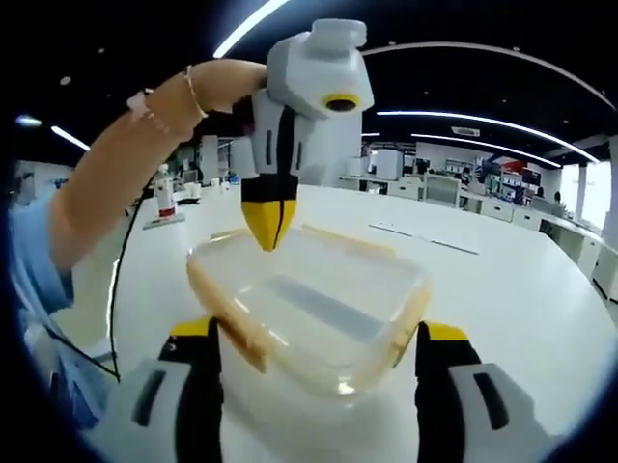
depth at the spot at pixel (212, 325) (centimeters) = 9.1
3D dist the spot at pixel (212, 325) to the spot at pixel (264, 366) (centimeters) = 3.6
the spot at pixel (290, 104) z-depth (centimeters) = 12.4
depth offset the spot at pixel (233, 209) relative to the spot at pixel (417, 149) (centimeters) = -427.3
